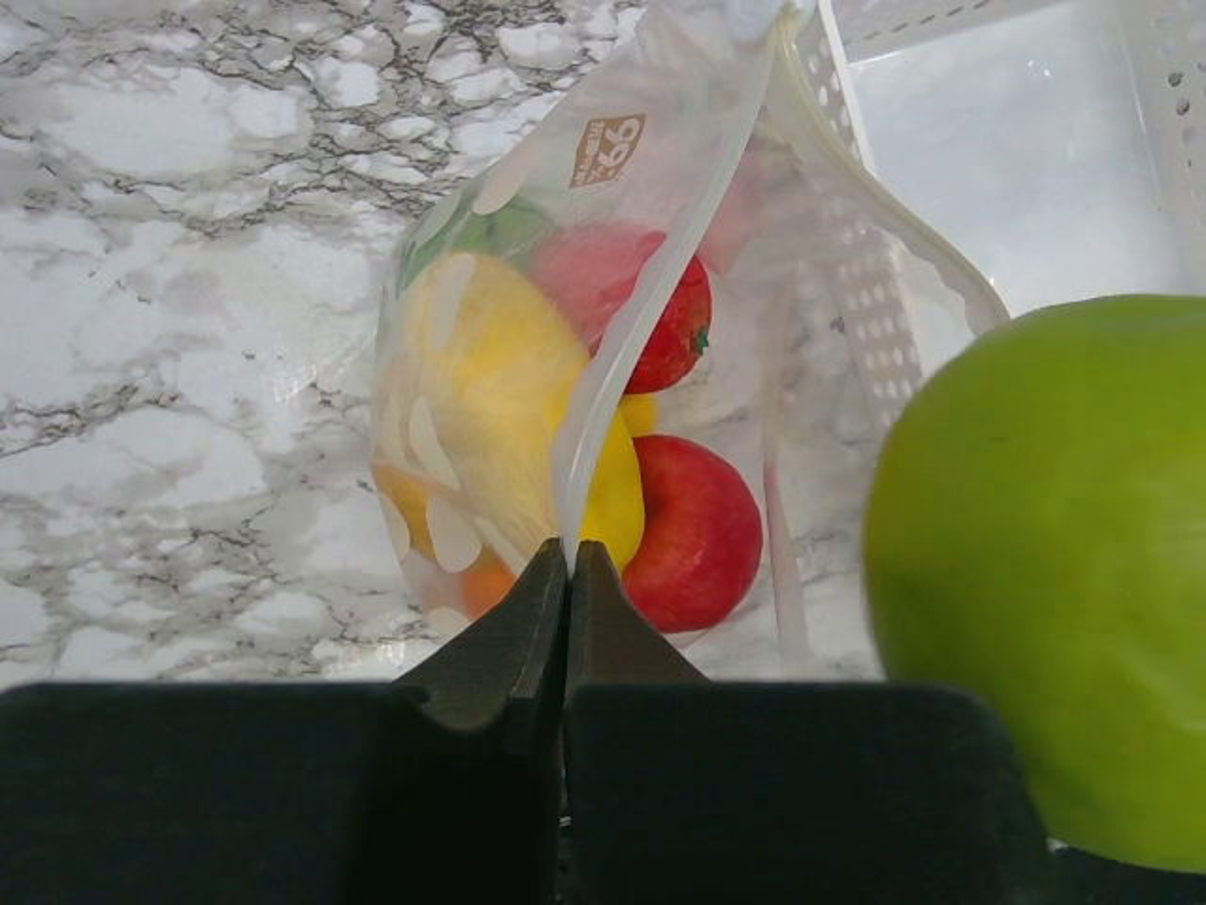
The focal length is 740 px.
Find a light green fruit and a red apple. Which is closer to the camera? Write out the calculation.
Light green fruit: at (1037, 536), depth ≈ 7.9 cm
Red apple: at (692, 570), depth ≈ 25.5 cm
Comparison: 7.9 < 25.5
Closer: light green fruit
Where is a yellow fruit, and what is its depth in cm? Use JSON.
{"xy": [647, 415], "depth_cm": 36.4}
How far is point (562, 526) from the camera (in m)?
0.14
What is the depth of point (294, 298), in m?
0.36
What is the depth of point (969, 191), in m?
0.38
